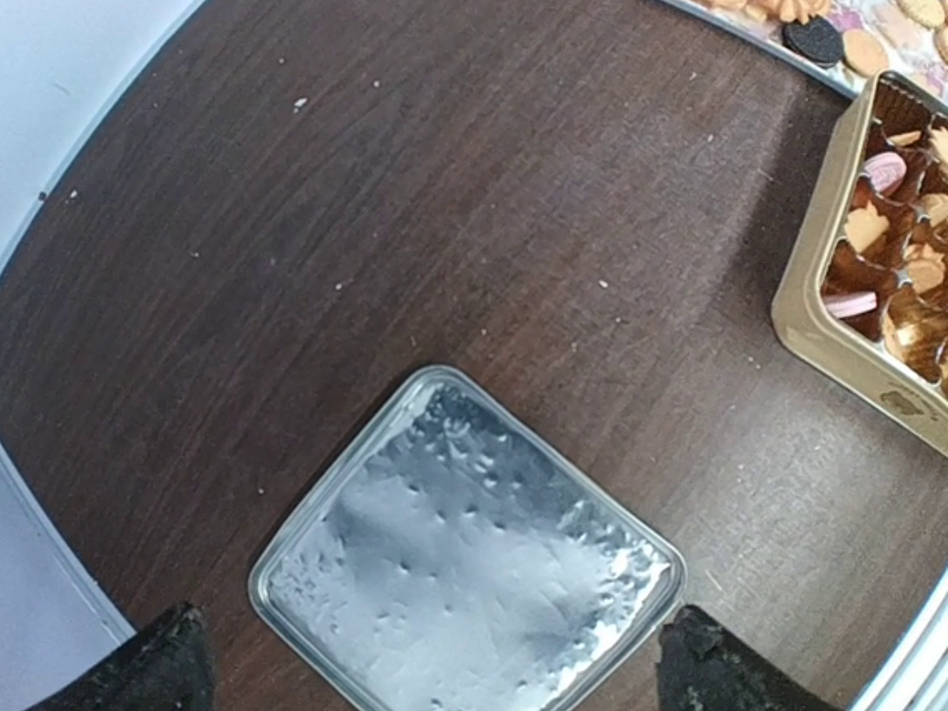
For someone standing in front of the camera and facing it, is the black cookie at (817, 39) to their right or left?
A: left
B: right
A
Would turning the camera right swing it away from or toward the black cookie at (817, 39)?
A: toward
B: away from
A
If the hand sits mid-frame, which side of it, right or left, has more room to spare because of the gold tin at (893, 105)?
A: left
B: right
A
